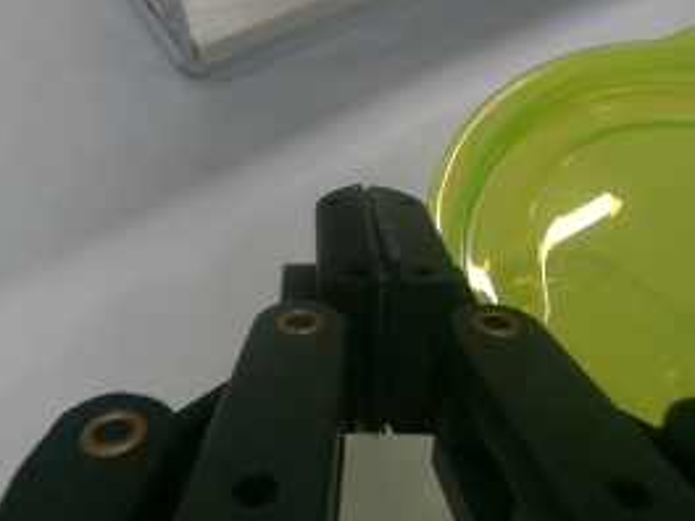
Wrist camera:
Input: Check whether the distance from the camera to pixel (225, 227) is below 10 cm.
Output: Nope
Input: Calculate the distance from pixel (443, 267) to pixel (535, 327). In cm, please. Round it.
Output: 2 cm
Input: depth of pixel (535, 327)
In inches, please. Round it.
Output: 3 in
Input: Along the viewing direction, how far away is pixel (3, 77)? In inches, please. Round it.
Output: 8 in
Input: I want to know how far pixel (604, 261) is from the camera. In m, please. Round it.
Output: 0.16 m
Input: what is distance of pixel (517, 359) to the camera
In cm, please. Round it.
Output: 7 cm
